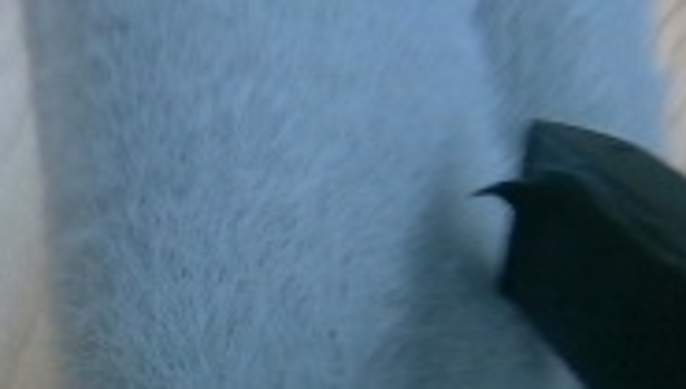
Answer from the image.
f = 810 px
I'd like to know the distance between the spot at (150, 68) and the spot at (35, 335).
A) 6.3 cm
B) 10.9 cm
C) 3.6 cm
A) 6.3 cm
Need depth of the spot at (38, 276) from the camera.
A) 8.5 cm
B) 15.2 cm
B) 15.2 cm
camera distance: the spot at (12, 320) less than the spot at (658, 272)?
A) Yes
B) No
B) No
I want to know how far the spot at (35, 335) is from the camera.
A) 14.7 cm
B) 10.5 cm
A) 14.7 cm
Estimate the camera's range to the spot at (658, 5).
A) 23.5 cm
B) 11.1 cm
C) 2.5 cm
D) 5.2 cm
A) 23.5 cm
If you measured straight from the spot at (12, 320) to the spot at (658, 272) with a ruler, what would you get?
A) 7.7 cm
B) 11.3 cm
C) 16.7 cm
B) 11.3 cm
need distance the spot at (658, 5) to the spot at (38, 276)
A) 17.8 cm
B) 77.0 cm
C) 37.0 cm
A) 17.8 cm
